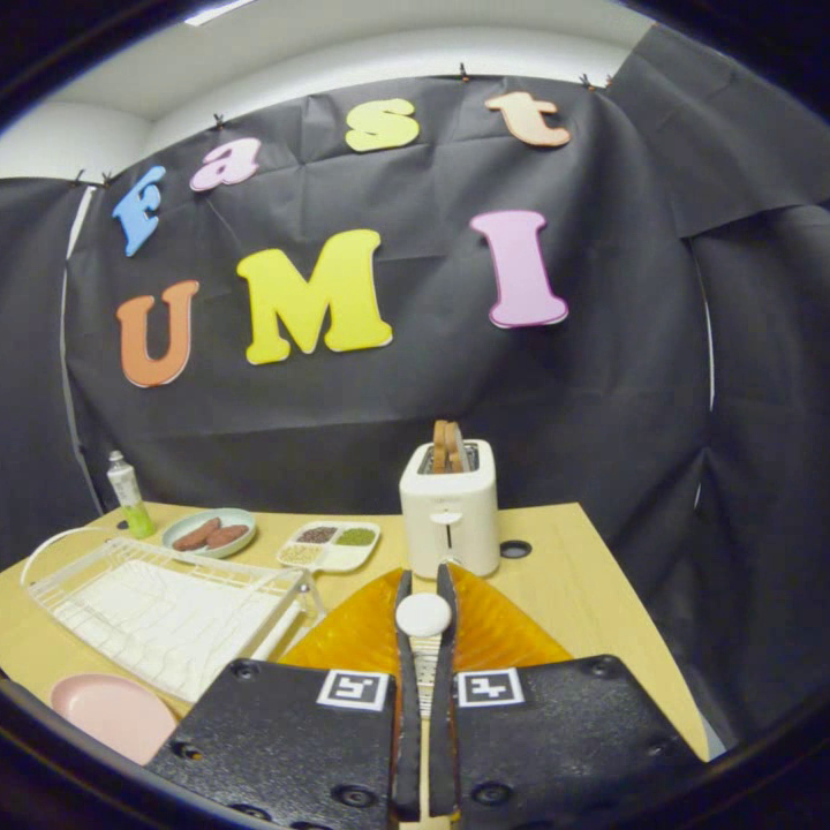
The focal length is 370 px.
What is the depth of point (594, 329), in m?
0.69
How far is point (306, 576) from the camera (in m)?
0.38
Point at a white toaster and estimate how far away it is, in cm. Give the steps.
Position in the image: (449, 499)
Edges: (402, 511), (495, 507)
Size in the image = √((495 − 402)² + (511 − 507)²) = 93 px
True size ≈ 11.4 cm
Distance = focal length × true size / size in the image = 370 × 11.4 / 93 = 45.4 cm
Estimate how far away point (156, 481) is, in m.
0.83
